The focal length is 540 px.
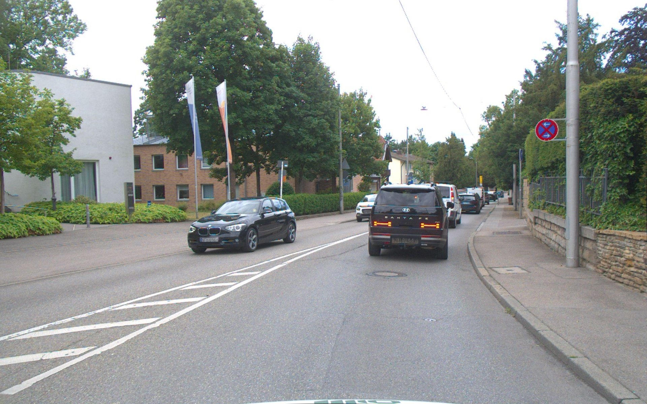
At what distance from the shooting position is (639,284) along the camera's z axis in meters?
8.03

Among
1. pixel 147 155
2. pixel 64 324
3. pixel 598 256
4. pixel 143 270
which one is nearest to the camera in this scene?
pixel 64 324

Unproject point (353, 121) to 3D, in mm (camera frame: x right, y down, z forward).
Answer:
(2215, -6661, 48907)

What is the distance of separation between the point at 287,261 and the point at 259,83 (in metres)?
22.6

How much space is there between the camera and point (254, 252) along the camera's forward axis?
14.3 m

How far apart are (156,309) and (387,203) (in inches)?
247

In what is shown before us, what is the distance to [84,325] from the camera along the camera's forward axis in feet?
20.9

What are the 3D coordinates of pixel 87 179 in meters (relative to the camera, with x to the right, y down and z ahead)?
(-13.51, -1.04, 30.39)

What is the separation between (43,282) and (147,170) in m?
48.9

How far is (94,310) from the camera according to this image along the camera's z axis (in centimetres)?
721

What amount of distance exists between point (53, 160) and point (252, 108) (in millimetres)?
12449

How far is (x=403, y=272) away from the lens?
11066mm

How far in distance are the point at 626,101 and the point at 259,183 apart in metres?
35.5

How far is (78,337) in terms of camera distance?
5844 millimetres

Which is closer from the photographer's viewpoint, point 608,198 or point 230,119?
point 608,198

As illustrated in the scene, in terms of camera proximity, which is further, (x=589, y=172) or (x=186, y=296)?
(x=589, y=172)

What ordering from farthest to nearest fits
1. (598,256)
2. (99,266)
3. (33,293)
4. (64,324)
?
(99,266) → (598,256) → (33,293) → (64,324)

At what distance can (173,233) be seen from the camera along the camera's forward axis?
72.6 feet

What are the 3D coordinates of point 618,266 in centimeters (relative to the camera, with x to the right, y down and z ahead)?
(468, 105, 879)

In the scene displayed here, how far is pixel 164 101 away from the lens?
100 ft

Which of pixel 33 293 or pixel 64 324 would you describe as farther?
pixel 33 293

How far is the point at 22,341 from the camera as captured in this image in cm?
564

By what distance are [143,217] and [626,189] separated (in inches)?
781
